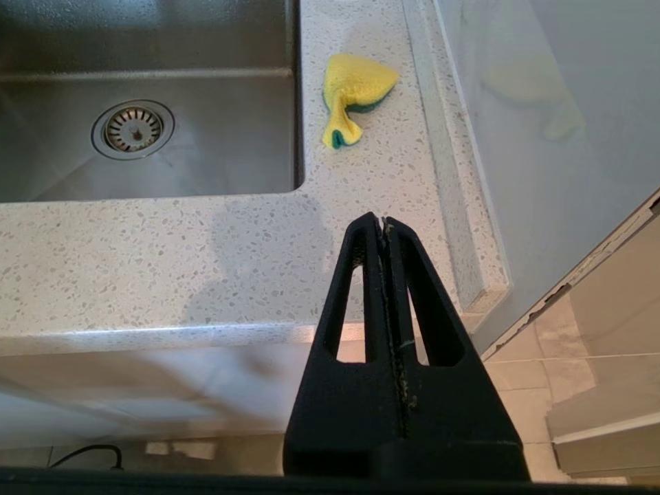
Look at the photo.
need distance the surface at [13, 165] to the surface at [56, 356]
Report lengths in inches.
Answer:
16 inches
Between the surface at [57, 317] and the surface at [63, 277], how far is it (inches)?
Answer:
1 inch
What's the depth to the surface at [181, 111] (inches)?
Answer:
26 inches
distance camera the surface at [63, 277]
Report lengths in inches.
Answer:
12 inches
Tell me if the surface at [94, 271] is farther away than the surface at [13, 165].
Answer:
No
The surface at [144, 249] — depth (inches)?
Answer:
12 inches
